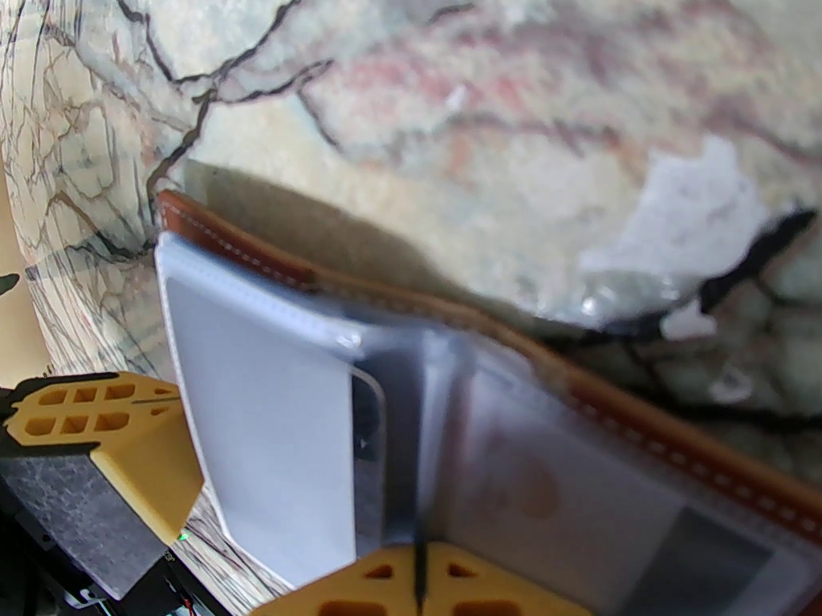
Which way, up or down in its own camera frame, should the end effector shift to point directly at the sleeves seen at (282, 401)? up
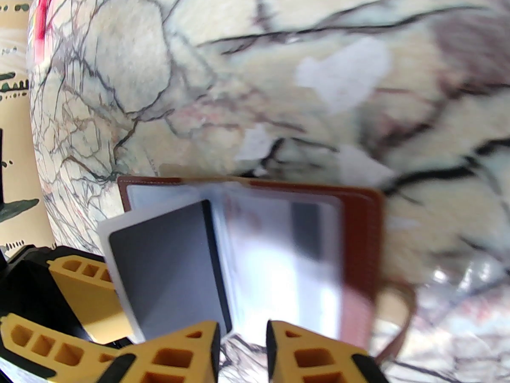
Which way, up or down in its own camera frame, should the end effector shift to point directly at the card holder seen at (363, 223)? up
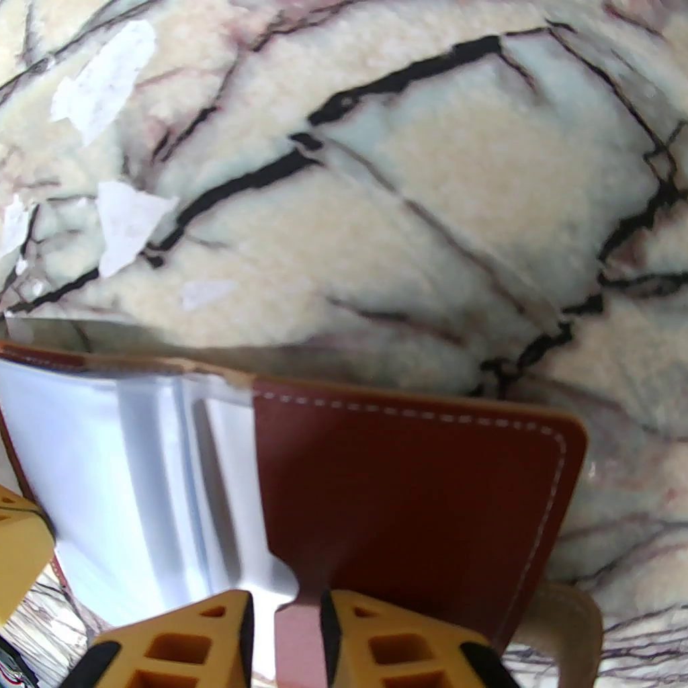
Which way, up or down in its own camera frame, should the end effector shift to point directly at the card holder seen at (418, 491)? up
